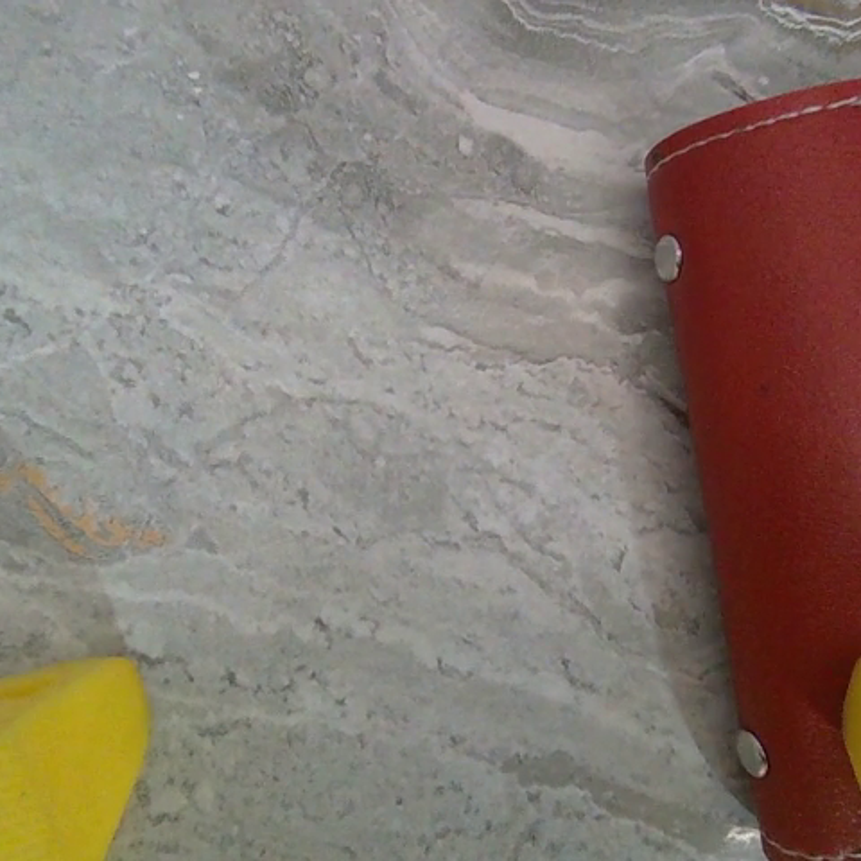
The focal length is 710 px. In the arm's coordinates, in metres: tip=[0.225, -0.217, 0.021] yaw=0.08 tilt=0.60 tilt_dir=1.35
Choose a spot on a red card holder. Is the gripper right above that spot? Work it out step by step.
Red card holder: pixel (851, 228)
Going straight down, the gripper lands at: (479, 680)
Gap right in the picture ≈ 0.045 m
Gap up in the picture ≈ 0.061 m
Picture right, in the arm's axes = (cos(yaw), sin(yaw)) = (cos(0.08), sin(0.08)) = (0.997, 0.080)
Picture up, in the arm's axes = (-sin(yaw), cos(yaw)) = (-0.080, 0.997)
Move = gap right × picture right + gap up × picture up = 0.045 × (0.997, 0.080) + 0.061 × (-0.080, 0.997) = (0.040, 0.064) m
Target = tip + move = (0.225, -0.217) + (0.040, 0.064) = (0.265, -0.153) m
Length of the move = √(0.040² + 0.064²) = 0.075 m
Lined up (within 0.02 m)? 0.075 ≥ 0.02, so no
